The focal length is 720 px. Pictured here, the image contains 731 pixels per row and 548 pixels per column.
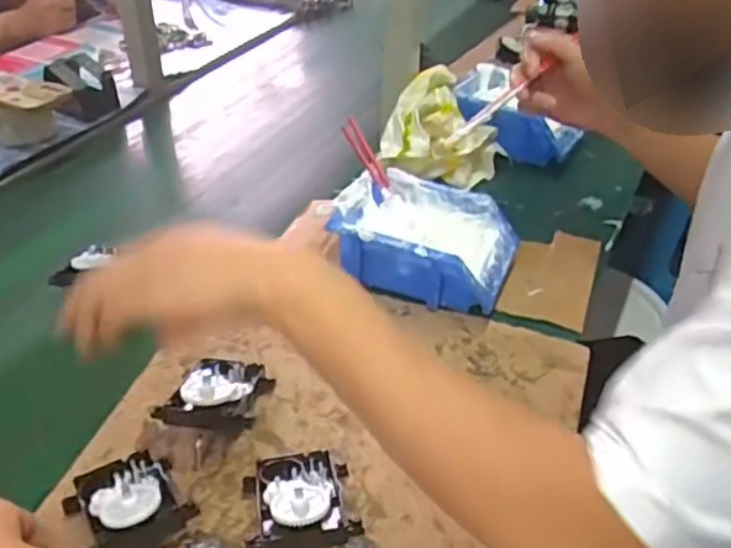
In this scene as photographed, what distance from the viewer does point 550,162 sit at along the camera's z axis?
1.023 metres

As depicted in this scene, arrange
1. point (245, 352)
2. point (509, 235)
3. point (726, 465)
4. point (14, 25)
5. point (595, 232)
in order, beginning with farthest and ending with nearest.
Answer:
point (14, 25), point (595, 232), point (509, 235), point (245, 352), point (726, 465)

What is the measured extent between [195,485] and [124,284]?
195 millimetres

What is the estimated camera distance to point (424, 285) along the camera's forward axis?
749 millimetres

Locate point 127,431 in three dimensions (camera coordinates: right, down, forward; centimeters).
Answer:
(-20.7, 13.7, 62.8)

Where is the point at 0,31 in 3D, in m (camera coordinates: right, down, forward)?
(-0.745, -0.496, 1.473)

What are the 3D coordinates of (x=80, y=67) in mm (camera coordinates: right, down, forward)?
(-472, -343, 1196)

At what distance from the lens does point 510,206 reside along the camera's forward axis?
0.961m

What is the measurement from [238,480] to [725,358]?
1.236 ft

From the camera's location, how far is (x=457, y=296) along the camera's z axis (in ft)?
2.442

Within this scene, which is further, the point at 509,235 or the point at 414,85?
the point at 414,85

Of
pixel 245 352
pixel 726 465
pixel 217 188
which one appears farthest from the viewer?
pixel 217 188

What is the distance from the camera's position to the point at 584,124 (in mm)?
827

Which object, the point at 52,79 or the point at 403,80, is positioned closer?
the point at 403,80

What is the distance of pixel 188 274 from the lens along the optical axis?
467mm

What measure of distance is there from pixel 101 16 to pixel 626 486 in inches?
59.98

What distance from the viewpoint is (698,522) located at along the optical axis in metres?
0.364

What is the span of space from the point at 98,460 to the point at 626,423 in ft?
1.397

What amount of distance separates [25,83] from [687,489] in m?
1.079

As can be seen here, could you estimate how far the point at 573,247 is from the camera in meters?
0.843

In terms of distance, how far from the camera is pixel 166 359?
69.8 cm

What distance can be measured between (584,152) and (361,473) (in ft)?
2.225

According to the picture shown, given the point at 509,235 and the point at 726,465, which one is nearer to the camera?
the point at 726,465
